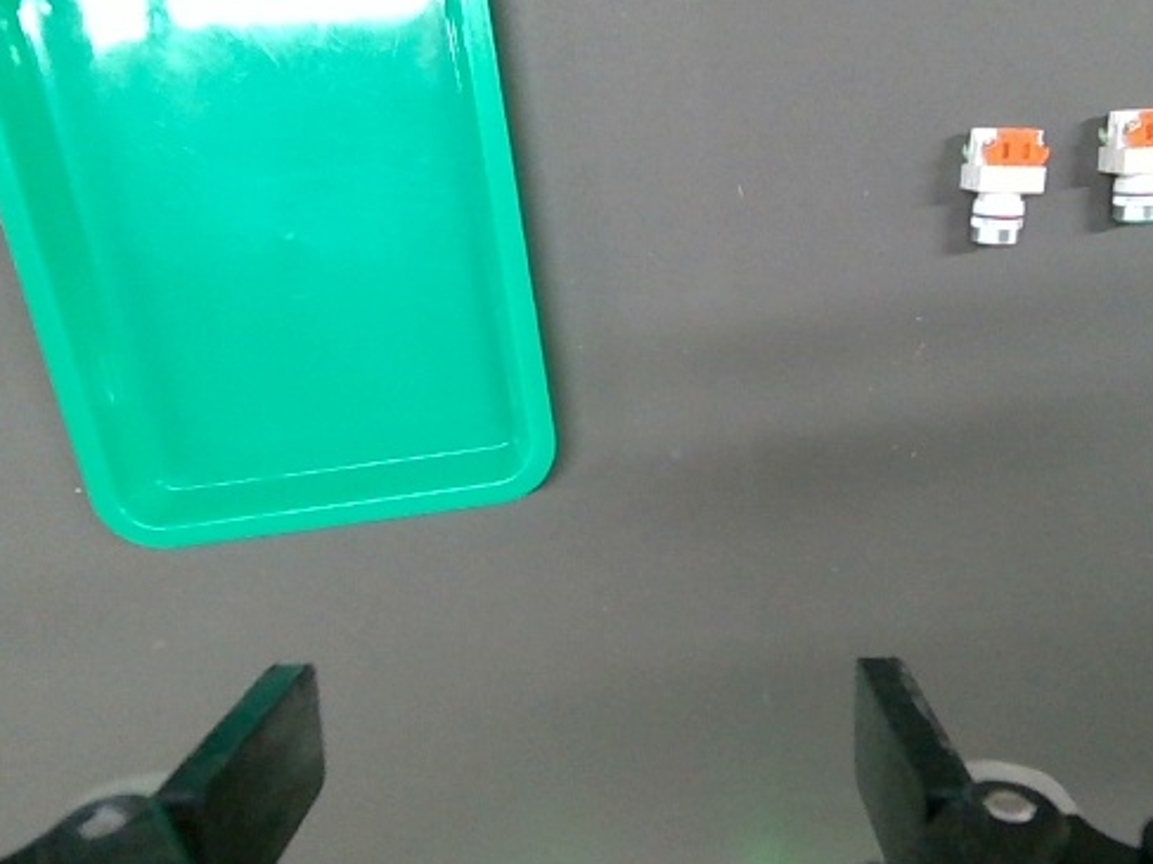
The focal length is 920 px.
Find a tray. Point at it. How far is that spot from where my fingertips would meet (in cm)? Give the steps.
Where the fingertips would meet: pixel (591, 721), depth ≈ 16.4 cm
Tray: pixel (233, 98), depth ≈ 48.5 cm
Forward = object depth - fingertip depth = 48.5 - 16.4 = 32.1 cm
Right of the fingertips ≈ -21.0 cm
Down from the fingertips ≈ -20.9 cm
Straight-line distance = sqrt(forward^2 + right^2 + down^2) = sqrt(32.1^2 + (-21.0)^2 + (-20.9)^2) = 43.7 cm
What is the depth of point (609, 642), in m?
0.59
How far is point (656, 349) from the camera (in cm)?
54.0
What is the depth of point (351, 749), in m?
0.60
